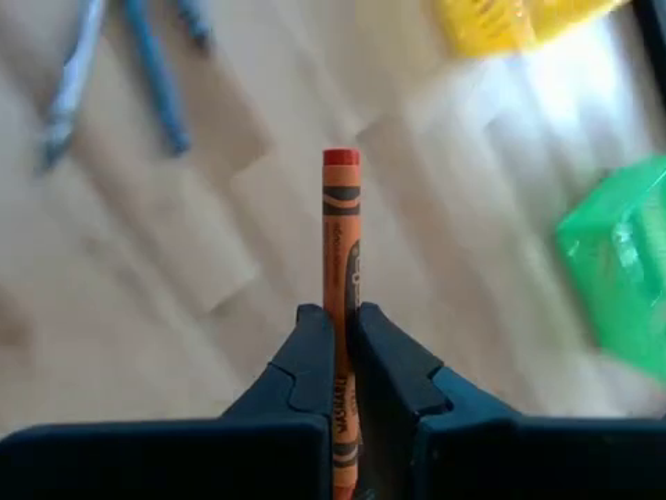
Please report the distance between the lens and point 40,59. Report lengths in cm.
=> 18.5 cm
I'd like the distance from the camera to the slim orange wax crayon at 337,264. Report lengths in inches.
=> 3.9 in
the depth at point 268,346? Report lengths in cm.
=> 24.3 cm
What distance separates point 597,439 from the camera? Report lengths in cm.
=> 3.5 cm
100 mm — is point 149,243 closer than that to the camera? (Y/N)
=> N
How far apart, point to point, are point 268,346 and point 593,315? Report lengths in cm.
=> 26.8 cm
